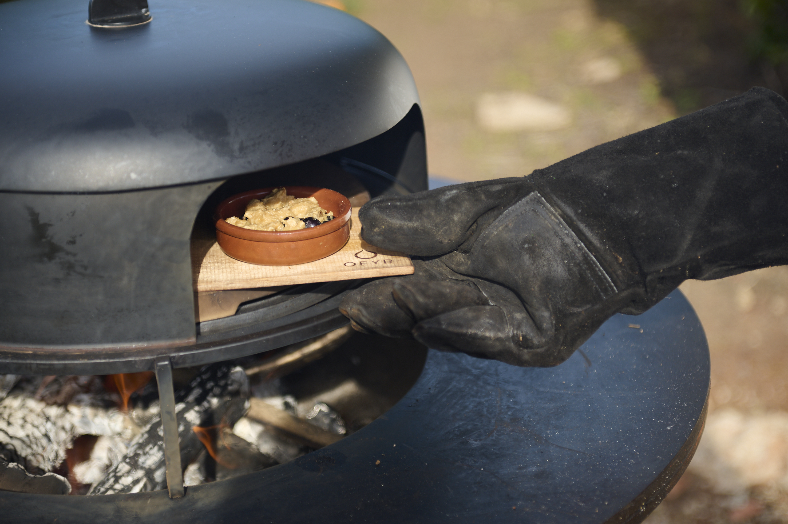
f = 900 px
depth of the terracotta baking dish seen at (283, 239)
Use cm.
~83.6cm
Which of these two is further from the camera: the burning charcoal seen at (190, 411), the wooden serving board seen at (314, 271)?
the burning charcoal
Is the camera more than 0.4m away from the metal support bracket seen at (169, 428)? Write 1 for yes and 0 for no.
1
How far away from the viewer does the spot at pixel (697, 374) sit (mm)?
~983mm
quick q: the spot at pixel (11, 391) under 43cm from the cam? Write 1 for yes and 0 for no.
0
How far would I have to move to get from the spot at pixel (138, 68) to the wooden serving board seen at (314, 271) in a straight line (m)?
~0.239m
